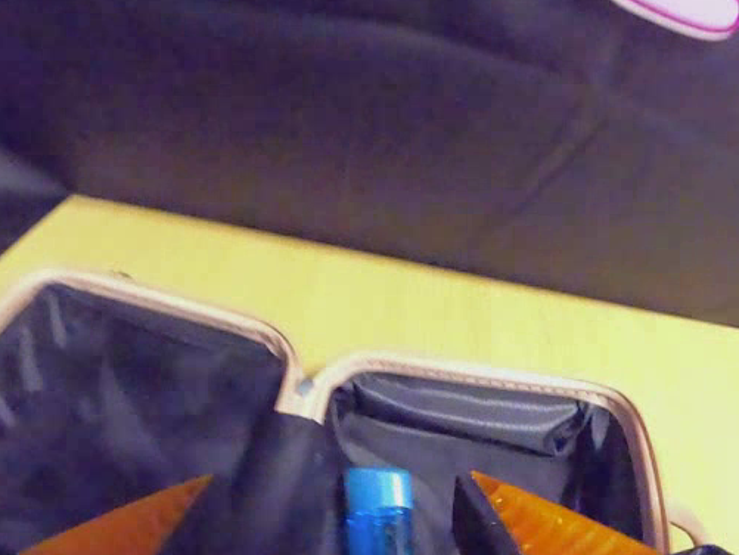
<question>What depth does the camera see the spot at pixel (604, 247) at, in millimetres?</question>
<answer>It's roughly 395mm from the lens.</answer>
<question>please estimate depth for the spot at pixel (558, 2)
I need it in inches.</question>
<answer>It's roughly 8.4in from the lens.</answer>
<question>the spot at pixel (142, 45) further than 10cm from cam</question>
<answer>yes</answer>
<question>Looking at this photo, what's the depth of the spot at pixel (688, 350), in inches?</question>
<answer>It's about 17.8in away.</answer>
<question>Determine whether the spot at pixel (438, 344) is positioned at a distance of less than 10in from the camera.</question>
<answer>no</answer>
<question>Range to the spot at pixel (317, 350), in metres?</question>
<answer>Looks like 0.385m.</answer>
